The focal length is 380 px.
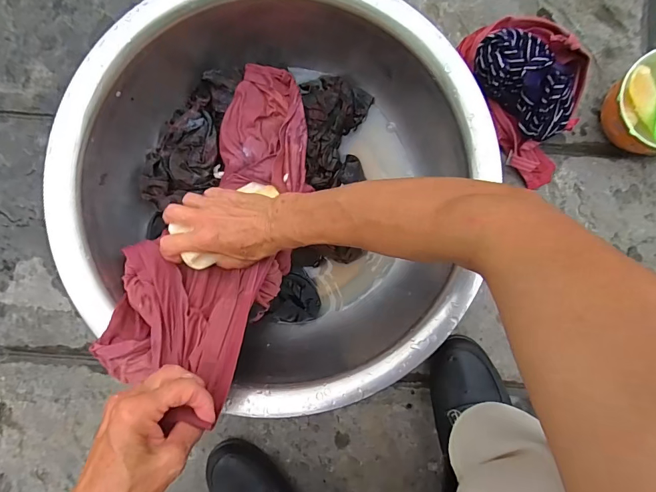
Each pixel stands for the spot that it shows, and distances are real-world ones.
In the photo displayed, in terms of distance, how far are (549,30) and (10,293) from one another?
2.356ft

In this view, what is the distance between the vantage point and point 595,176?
48.8cm

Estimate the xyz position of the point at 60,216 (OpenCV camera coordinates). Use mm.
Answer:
(-259, -28, 369)

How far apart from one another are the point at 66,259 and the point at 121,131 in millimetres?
146

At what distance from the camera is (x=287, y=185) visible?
41.9 cm

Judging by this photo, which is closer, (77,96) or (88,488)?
(88,488)

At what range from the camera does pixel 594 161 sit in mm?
486

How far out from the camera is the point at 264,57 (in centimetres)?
46.5

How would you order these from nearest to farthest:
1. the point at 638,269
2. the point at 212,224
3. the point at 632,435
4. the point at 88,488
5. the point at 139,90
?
the point at 632,435 < the point at 638,269 < the point at 88,488 < the point at 212,224 < the point at 139,90

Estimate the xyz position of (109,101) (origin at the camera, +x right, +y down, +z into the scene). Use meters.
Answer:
(-0.221, -0.146, 0.385)

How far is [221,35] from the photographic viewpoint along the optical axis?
1.455 feet

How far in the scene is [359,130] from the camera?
46.5 centimetres

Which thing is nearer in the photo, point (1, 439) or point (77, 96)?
point (77, 96)

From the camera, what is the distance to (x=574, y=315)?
16.0 centimetres

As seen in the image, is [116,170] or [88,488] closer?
[88,488]

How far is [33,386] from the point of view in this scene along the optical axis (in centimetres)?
48.4

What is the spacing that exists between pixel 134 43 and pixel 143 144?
0.108 metres

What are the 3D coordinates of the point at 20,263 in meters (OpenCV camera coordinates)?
(-0.395, 0.022, 0.489)

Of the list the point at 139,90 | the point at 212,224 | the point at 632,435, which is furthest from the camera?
the point at 139,90

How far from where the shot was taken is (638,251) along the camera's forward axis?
0.488 metres

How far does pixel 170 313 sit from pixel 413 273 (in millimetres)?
265

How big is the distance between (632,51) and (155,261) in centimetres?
63.2

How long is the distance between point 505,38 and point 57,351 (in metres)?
0.651
